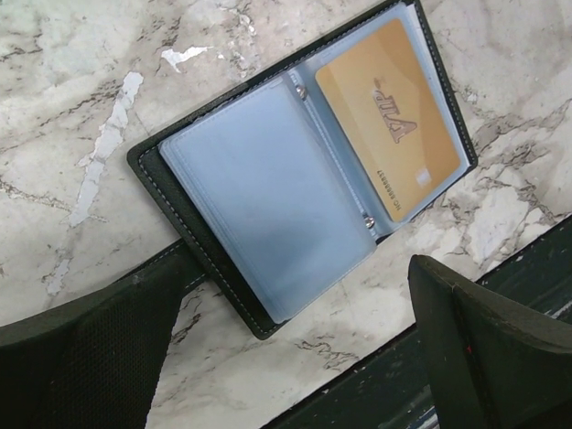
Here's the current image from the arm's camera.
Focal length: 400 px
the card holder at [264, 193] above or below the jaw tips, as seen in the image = above
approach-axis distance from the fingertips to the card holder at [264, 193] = 3.6 centimetres
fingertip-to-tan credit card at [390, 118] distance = 9.0 centimetres
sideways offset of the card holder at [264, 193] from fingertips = left: 1.5 centimetres
